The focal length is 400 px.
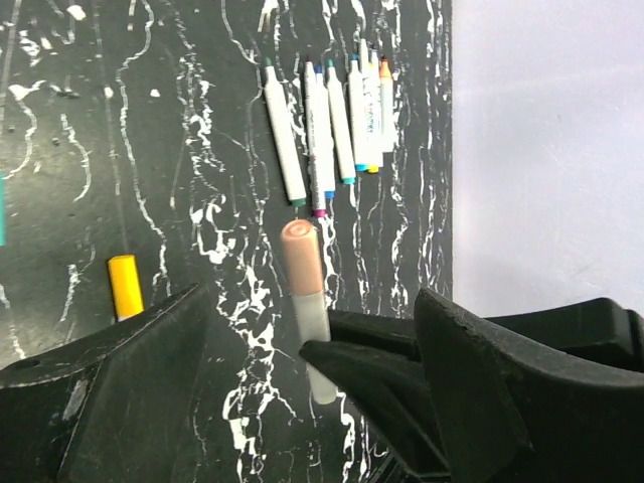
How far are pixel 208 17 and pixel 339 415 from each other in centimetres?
36.6

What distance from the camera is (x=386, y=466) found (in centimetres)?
50.3

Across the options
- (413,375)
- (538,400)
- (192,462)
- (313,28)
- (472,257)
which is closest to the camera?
(538,400)

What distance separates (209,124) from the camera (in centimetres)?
25.0

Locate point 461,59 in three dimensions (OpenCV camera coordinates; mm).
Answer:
(247, -311, 660)

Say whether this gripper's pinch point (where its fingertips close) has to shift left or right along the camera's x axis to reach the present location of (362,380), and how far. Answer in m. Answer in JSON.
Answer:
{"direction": "right", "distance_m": 0.023}

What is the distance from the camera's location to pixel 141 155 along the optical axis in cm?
21.3

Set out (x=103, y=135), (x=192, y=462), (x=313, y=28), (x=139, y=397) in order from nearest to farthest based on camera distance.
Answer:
(x=139, y=397) → (x=103, y=135) → (x=192, y=462) → (x=313, y=28)

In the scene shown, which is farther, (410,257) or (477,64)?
(477,64)

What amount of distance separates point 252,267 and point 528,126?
56.0 cm

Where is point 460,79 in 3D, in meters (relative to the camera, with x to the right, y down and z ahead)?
(0.247, -0.279, 0.665)

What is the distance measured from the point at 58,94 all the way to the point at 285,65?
0.17 meters

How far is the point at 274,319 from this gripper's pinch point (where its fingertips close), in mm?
170

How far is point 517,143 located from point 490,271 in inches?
8.78

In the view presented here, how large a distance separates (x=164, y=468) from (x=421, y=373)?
0.10 meters

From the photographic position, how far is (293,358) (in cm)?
33.4

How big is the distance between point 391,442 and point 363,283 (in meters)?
0.26

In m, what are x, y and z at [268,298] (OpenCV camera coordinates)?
(-0.036, 0.042, 0.304)

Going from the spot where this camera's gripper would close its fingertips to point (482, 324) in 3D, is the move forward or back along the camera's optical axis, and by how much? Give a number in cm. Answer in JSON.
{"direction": "back", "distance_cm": 4.7}

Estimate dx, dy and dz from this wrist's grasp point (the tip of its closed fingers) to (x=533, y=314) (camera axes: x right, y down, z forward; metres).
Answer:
(0.092, 0.010, 0.012)

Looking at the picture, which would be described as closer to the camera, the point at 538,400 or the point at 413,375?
the point at 538,400

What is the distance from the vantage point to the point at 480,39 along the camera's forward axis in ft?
2.14

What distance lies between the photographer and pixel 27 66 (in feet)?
0.55

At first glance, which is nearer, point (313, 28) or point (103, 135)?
point (103, 135)

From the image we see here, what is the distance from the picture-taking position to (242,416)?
287 millimetres

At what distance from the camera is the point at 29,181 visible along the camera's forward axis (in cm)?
17.1

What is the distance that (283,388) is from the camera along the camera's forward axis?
1.068ft
